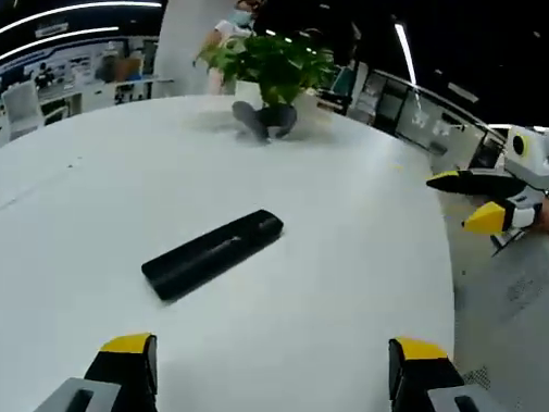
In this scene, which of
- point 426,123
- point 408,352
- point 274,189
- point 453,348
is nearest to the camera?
point 408,352

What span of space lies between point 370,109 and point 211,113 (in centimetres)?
578.3

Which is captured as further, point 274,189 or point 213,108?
point 213,108

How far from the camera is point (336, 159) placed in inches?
21.03

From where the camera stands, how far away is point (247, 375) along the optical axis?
0.123 metres

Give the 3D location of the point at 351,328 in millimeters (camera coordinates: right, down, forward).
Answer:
(66, 103, 168)

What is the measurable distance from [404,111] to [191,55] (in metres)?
5.103

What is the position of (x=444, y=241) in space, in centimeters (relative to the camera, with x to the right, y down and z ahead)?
(30.5, 5.8, 32.9)

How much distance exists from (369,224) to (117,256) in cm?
31.8

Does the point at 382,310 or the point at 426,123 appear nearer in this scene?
the point at 382,310

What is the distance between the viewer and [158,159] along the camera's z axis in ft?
1.161

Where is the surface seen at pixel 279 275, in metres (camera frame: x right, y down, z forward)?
(0.005, 0.064, 0.206)

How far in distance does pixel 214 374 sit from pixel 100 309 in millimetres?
105

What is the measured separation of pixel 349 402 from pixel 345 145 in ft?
2.245

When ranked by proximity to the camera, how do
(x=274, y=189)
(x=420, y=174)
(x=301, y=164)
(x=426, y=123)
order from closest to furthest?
(x=274, y=189)
(x=301, y=164)
(x=420, y=174)
(x=426, y=123)

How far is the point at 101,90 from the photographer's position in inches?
60.95

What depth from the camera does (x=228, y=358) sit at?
0.430 feet

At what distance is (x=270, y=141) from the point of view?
1.745ft

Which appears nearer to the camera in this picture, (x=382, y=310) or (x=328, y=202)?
(x=382, y=310)

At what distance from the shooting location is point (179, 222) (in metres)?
0.237

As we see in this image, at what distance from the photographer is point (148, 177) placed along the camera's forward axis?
0.300 meters

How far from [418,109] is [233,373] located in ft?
20.820

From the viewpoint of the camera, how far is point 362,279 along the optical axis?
0.721 feet
